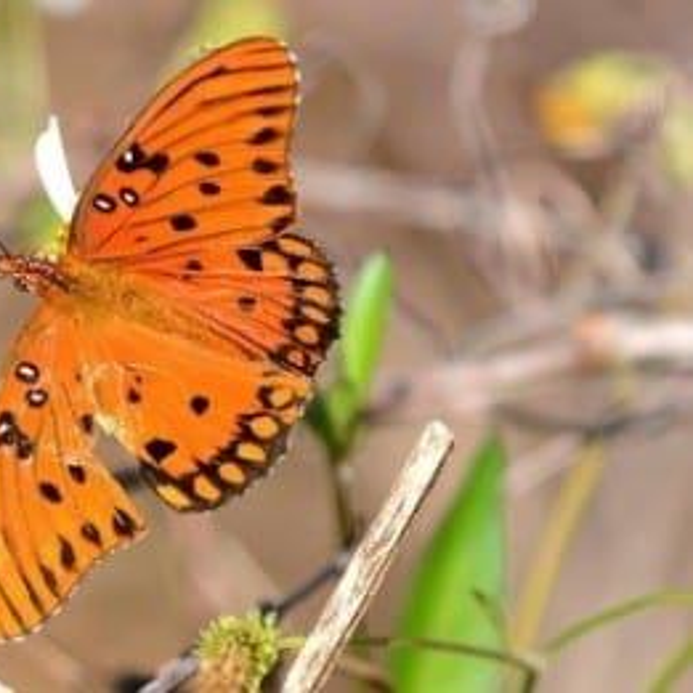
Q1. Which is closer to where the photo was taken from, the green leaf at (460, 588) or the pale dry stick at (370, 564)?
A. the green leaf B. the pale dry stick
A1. B

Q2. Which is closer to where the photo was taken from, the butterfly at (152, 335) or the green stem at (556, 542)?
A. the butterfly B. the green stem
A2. A

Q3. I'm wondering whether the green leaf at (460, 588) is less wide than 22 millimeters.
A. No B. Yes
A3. B

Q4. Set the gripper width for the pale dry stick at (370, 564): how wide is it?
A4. 4 millimeters

